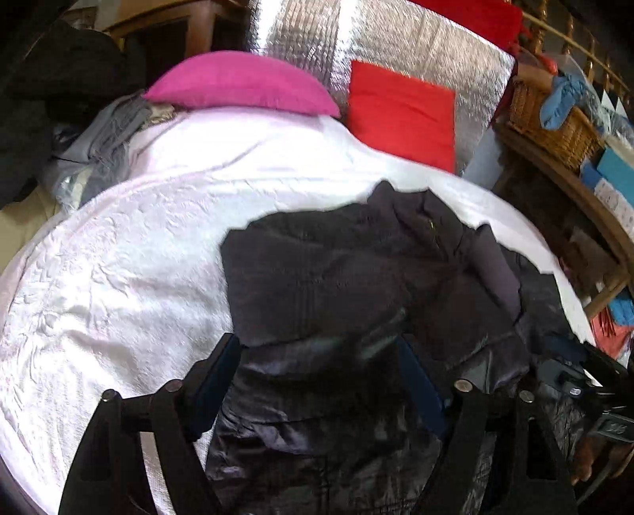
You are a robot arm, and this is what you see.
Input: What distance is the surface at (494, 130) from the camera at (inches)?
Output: 27.7 in
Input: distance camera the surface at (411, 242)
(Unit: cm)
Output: 28.6 cm
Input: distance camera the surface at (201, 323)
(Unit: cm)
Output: 19.0 cm
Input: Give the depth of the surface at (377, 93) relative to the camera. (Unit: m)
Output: 0.607 m
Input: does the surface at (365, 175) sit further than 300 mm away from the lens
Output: Yes
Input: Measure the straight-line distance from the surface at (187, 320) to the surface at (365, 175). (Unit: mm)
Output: 400 mm
